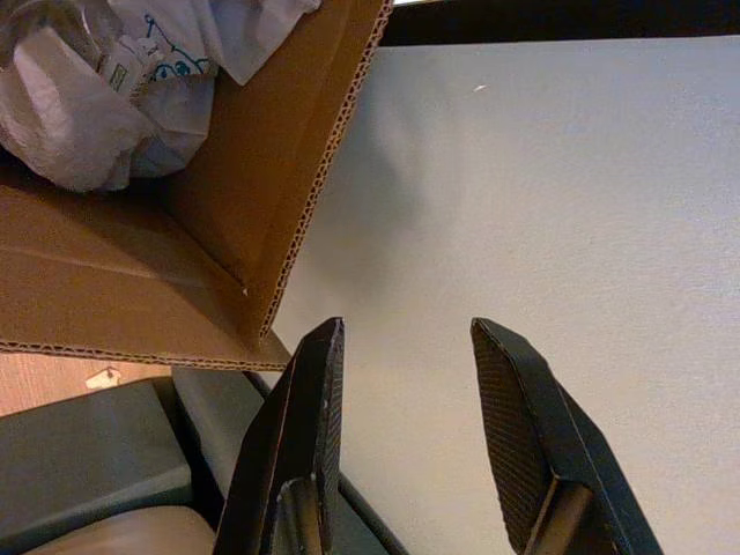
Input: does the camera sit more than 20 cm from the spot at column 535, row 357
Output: nope
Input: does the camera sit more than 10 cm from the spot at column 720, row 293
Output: yep
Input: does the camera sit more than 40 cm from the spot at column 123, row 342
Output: nope
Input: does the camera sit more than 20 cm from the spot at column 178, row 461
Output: yep
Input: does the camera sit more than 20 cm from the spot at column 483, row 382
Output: nope
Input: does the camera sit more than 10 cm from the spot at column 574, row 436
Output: nope
